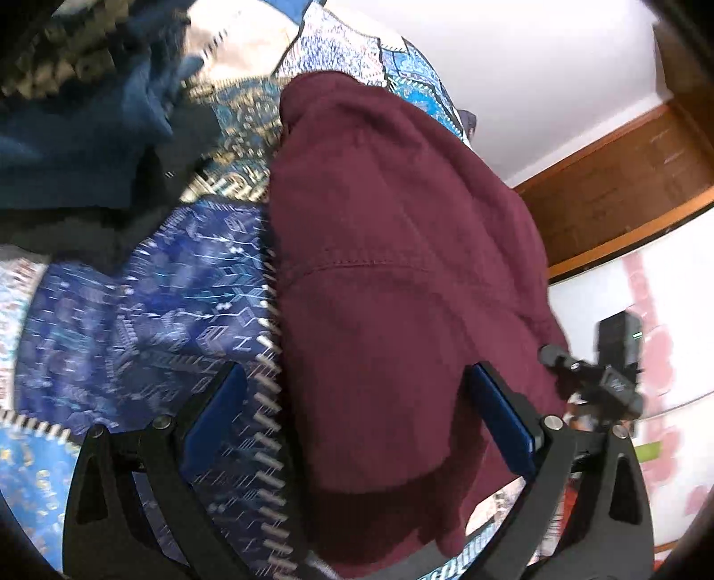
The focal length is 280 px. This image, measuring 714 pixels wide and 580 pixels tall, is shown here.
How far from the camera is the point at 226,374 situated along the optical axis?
91 millimetres

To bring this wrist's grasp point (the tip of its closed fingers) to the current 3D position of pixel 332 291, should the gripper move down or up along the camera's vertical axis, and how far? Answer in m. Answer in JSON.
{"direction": "up", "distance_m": 0.034}

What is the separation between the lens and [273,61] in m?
0.269

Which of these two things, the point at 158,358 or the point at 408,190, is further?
the point at 408,190

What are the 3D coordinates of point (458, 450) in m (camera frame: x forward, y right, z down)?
(0.093, 0.041, 0.066)

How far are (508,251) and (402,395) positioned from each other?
0.138 meters

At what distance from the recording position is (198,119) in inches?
6.19

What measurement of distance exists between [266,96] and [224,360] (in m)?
0.234

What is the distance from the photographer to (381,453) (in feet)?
0.286

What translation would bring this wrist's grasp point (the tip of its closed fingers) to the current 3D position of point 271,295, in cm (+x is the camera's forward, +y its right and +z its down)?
(0.8, -4.5, -3.1)

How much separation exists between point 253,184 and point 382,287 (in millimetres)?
129

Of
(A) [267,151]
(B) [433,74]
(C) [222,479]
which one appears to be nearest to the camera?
(C) [222,479]

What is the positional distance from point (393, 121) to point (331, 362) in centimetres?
13.0

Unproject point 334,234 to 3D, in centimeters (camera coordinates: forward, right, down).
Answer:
(11.6, -1.0, -2.3)

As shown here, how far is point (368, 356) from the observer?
98 mm

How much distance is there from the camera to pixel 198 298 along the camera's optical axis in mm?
126

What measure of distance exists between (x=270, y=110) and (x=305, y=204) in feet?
0.511

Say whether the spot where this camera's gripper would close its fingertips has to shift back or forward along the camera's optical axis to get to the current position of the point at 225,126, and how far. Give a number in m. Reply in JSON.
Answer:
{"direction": "forward", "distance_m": 0.056}

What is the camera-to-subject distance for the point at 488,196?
0.163m

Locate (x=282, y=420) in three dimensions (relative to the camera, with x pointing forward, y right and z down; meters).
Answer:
(0.114, -0.035, 0.061)

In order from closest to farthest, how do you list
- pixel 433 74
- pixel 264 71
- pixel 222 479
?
pixel 222 479 < pixel 264 71 < pixel 433 74

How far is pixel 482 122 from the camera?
4.313 feet

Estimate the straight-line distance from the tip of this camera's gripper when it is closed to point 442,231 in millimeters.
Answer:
84

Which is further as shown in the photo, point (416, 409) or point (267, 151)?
point (267, 151)

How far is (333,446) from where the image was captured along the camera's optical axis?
9.1 cm

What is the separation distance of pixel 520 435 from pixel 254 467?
0.107 metres

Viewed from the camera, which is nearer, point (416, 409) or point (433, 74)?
point (416, 409)
